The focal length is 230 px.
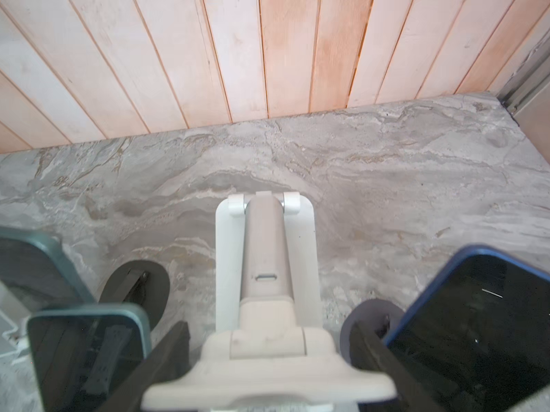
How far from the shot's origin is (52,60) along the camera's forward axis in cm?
29.1

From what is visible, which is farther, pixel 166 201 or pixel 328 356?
pixel 166 201

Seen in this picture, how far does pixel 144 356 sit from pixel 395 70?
444 mm

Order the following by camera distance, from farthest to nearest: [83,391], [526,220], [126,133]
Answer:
[126,133] > [526,220] > [83,391]

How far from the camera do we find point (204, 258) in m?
0.287

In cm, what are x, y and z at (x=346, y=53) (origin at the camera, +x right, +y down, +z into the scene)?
(10.2, -20.5, 32.9)

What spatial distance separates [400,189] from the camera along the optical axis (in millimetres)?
319

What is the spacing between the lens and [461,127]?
0.362 m

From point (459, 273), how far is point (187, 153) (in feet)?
1.152

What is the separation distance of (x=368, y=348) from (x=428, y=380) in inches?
4.79

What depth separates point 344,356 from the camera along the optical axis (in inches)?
9.35

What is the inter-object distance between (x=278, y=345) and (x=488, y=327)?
13.4 cm

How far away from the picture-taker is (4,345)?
9.41 inches

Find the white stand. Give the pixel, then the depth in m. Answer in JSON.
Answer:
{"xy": [267, 267], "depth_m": 0.095}

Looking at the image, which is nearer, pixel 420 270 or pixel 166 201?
pixel 420 270

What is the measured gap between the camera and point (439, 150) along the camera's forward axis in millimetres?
344

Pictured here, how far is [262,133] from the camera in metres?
0.372

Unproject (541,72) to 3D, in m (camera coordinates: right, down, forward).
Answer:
(0.399, -0.187, 0.357)
